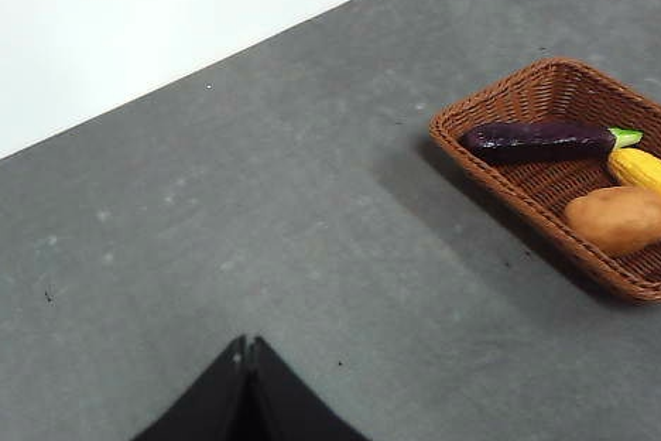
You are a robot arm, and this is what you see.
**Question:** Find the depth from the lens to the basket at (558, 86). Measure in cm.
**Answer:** Its depth is about 73.0cm.

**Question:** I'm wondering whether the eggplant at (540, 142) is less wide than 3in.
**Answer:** Yep.

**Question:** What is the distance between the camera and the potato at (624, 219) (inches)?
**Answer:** Looks like 21.8in.

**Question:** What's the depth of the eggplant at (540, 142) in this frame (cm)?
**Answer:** It's 65.5cm away.

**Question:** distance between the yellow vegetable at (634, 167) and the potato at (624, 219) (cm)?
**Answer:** ~10.4cm

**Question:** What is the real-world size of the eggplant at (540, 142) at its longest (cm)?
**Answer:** About 17.3cm, I think.

